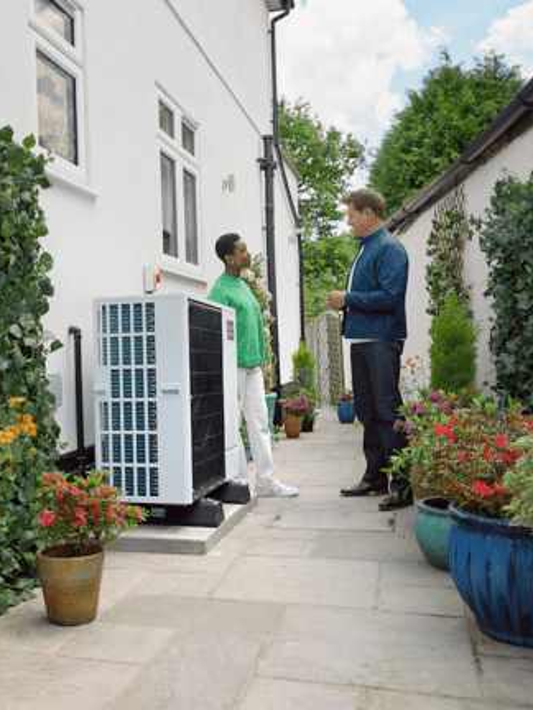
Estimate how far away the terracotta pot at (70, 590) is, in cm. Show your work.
Endpoints: (68, 546), (68, 626)
Actual size ~ 32.7 cm
Size in the image = 626 - 546 = 80 px
Focal length ~ 730 px
Distance from the camera = focal length * actual size / size in the image = 730 * 32.7 / 80 = 298.4 cm
